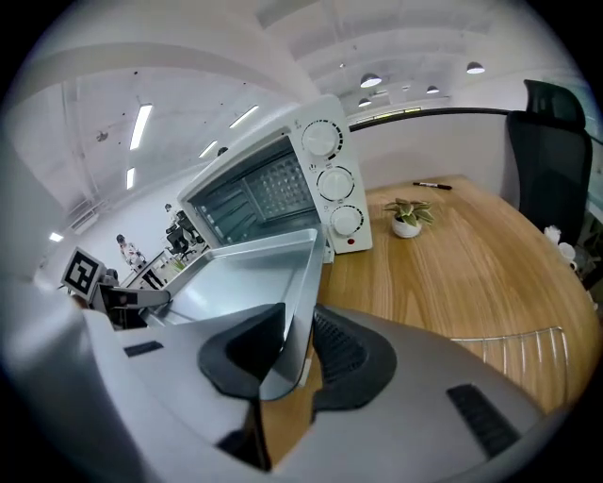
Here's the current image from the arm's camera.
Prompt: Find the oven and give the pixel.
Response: [282, 194]

